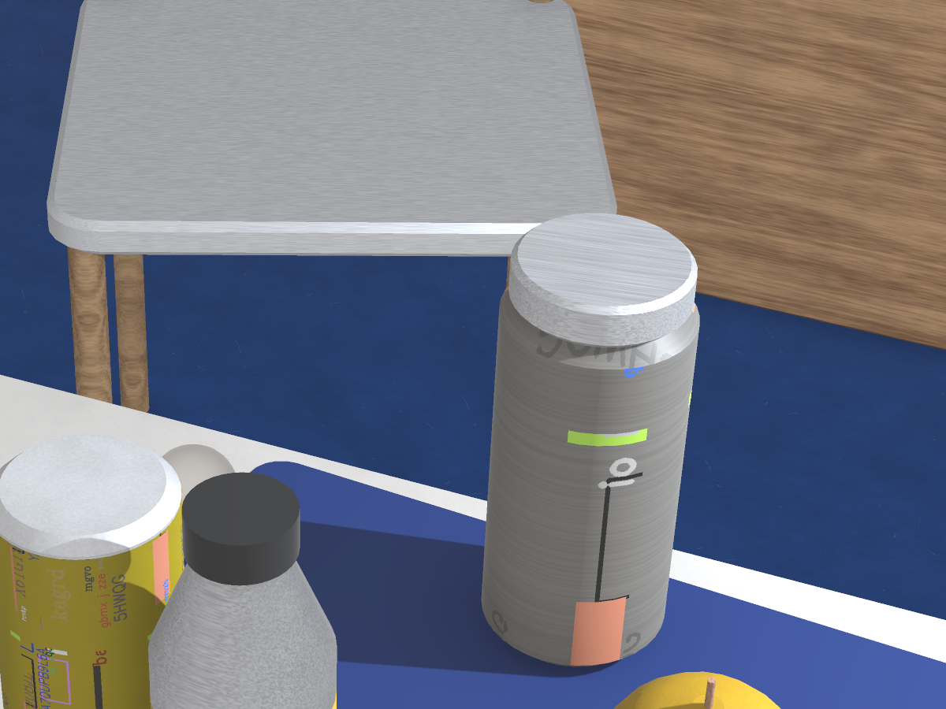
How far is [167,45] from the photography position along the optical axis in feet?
6.52

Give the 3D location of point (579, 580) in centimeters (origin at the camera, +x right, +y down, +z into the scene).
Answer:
(3.4, 7.3, 74.7)

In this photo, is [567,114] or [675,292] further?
[567,114]

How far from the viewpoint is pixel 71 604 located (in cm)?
62.0

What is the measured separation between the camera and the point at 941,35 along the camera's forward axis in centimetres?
229.0

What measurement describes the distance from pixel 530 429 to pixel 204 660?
16.4 cm

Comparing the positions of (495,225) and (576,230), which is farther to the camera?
(495,225)

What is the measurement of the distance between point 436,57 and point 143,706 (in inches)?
54.68

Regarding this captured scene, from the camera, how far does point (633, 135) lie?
2.47 m

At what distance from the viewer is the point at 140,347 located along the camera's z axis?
2.27m

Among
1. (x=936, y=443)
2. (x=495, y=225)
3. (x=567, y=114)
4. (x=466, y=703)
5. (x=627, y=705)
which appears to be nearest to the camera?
(x=627, y=705)

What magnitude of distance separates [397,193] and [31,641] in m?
1.19

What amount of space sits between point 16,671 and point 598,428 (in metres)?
0.19

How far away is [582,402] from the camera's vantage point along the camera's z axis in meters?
0.71

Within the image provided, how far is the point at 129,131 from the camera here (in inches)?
73.29

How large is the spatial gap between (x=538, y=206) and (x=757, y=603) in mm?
1007

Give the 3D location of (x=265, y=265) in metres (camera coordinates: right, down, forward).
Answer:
(-0.229, -0.098, 2.559)

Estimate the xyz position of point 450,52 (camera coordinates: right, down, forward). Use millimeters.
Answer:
(-19, -260, 2000)

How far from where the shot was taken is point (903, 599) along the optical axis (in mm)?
2139

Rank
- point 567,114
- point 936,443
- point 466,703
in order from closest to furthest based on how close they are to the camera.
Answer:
point 466,703
point 567,114
point 936,443

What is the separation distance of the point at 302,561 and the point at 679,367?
174mm

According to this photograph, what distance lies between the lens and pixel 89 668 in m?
0.63

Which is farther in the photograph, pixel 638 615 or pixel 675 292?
pixel 638 615
